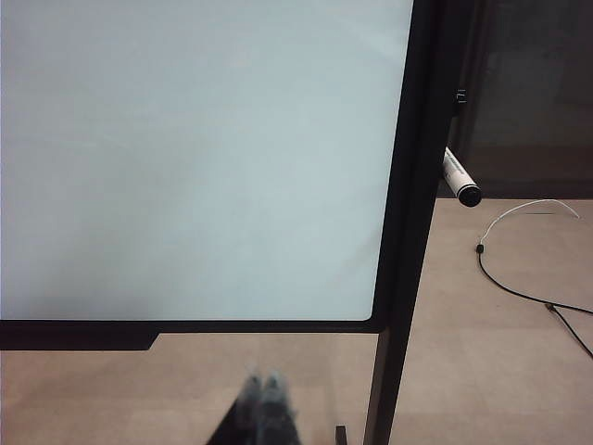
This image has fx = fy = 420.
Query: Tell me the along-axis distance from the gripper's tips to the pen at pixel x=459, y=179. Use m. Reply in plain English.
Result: Along the tool axis, the pen at pixel x=459, y=179 sits beyond the tool tip by 0.239 meters.
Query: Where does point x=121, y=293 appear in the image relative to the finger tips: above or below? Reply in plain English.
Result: In the image, point x=121, y=293 is above the finger tips.
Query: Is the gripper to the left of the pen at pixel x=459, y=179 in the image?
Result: yes
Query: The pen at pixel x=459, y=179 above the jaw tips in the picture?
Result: Yes.
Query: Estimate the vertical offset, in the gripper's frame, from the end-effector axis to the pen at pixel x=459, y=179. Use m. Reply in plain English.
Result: The TCP, moving up or down in gripper coordinates to center on the pen at pixel x=459, y=179, needs to go 0.063 meters down.
